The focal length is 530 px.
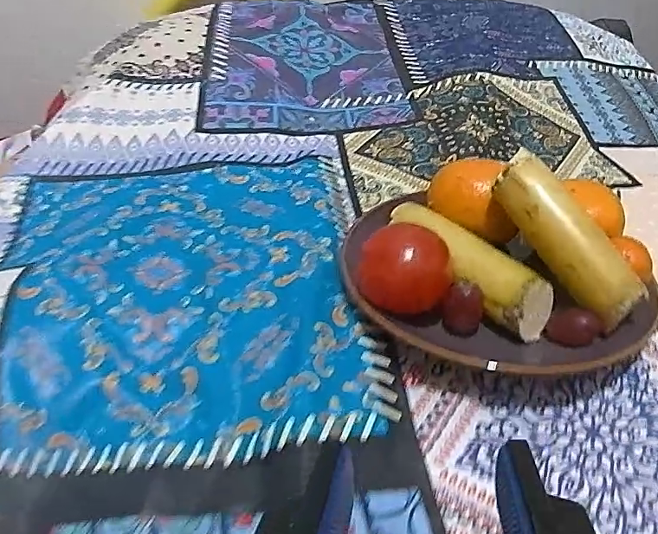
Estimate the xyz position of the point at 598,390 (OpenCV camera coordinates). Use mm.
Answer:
(144, 66, 254)

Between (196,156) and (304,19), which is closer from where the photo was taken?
(196,156)

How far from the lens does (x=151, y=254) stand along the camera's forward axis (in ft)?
1.086

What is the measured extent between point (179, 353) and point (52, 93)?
1.279m

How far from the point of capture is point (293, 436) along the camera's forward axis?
243 millimetres

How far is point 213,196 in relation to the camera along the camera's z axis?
15.66 inches

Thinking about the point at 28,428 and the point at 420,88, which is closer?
the point at 28,428

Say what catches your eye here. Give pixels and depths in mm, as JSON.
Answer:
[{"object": "brown plate", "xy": [635, 331], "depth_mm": 253}, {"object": "red tomato", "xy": [405, 269], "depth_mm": 260}, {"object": "patchwork cloth", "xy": [184, 284], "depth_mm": 312}]

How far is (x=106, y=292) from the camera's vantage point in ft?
0.971

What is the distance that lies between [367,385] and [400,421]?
0.025 meters

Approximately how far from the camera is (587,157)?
43.4cm

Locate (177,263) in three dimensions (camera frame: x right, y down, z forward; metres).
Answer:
(-0.096, -0.004, 0.327)

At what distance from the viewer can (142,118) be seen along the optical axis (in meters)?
0.447

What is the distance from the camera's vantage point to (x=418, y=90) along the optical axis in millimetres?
503

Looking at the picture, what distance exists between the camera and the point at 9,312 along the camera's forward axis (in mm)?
270

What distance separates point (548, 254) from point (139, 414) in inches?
9.13

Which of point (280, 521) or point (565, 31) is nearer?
point (280, 521)

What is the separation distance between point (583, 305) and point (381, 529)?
0.157 meters
